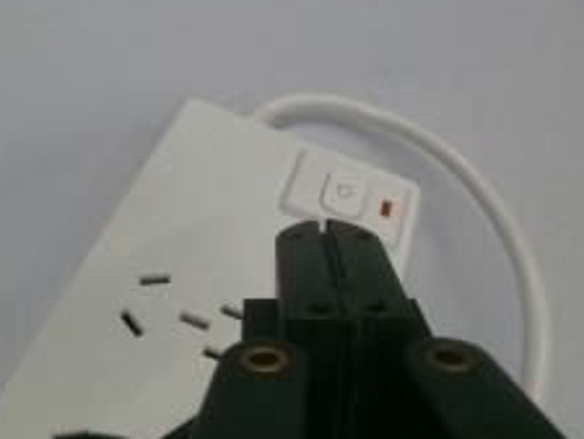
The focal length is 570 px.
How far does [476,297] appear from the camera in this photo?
19.9 centimetres

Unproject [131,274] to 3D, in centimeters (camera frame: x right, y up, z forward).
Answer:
(-4.3, -1.4, 14.7)

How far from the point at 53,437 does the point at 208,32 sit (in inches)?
7.24

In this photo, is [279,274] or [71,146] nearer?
[279,274]

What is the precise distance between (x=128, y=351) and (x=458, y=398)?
0.301 feet

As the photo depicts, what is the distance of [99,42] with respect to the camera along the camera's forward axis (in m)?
0.230

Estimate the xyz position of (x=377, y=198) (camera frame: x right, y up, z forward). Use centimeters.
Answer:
(2.7, 0.7, 18.1)

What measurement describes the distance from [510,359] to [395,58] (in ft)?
0.484

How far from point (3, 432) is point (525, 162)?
219 mm

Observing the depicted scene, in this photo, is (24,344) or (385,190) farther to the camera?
(385,190)

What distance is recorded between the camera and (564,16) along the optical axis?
32.6 cm

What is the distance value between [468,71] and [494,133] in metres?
0.040

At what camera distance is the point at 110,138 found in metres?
0.202

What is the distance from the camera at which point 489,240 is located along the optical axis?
216 millimetres

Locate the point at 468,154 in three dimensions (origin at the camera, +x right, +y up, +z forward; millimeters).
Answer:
(74, 27, 241)

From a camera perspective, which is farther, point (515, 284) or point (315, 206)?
point (515, 284)

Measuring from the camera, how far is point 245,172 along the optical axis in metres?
0.176

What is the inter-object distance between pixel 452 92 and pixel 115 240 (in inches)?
6.96

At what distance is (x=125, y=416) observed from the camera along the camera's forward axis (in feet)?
0.413

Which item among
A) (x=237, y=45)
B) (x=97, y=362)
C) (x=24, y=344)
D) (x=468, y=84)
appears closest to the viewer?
(x=97, y=362)

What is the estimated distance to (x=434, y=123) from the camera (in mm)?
248

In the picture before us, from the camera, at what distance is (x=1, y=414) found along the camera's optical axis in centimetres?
12.0

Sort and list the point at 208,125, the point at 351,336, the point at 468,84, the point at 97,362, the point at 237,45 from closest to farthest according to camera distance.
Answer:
the point at 351,336
the point at 97,362
the point at 208,125
the point at 237,45
the point at 468,84
